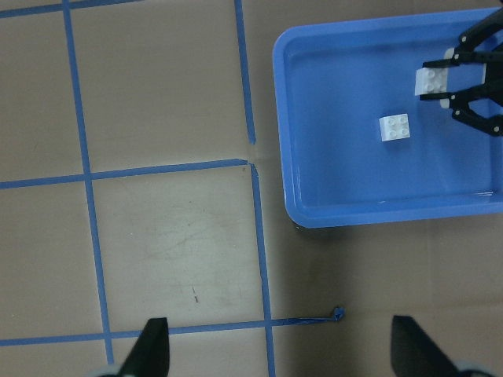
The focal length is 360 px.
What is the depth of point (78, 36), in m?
0.513
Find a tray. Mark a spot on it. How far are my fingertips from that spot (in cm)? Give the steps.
Where the fingertips would meet: pixel (281, 320), depth ≈ 16.0 cm
Tray: pixel (344, 75), depth ≈ 50.4 cm
Forward = object depth - fingertip depth = 50.4 - 16.0 = 34.4 cm
Right of the fingertips ≈ 11.4 cm
Down from the fingertips ≈ -21.7 cm
Distance = √(forward² + right² + down²) = √(34.4² + 11.4² + (-21.7)²) = 42.2 cm
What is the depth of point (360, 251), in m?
0.525
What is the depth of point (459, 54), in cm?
37.9
